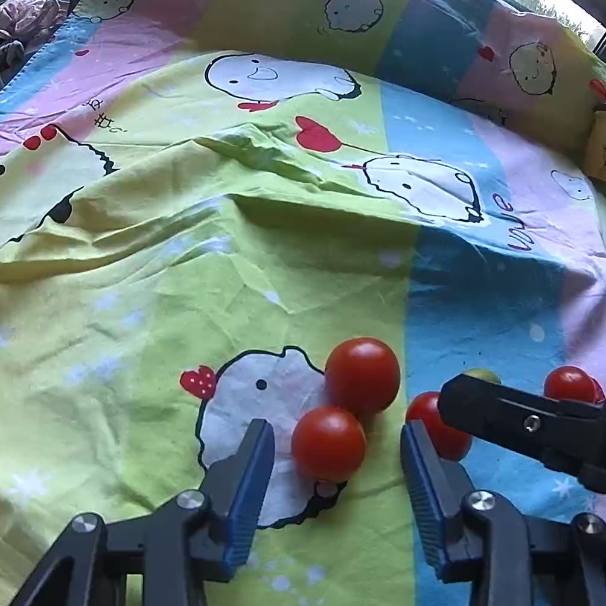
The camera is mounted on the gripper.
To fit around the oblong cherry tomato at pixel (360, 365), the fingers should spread 31 mm.
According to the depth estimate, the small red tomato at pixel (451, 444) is 142 mm from the camera.
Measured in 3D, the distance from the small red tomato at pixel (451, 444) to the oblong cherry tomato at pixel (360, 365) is 49 mm.
